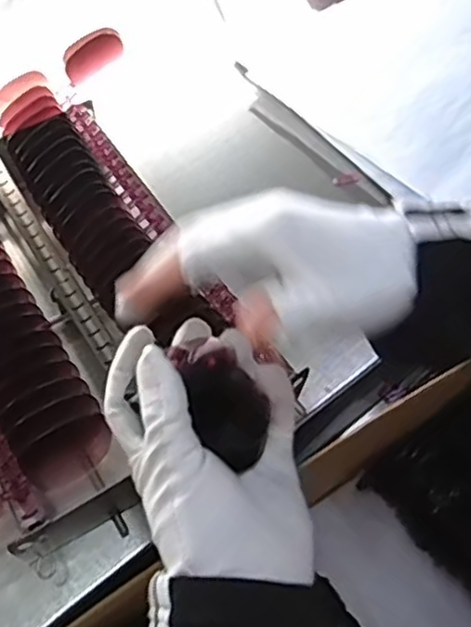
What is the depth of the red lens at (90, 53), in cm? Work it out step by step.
Edge pixels: (65, 71), (119, 35)
Real size ≈ 5.4 cm
Size in pixels = √((119 − 65)² + (71 − 35)²) = 65 px
Focal length ≈ 650 px
Depth = focal length × real size / size in pixels = 650 × 5.4 / 65 = 54.0 cm
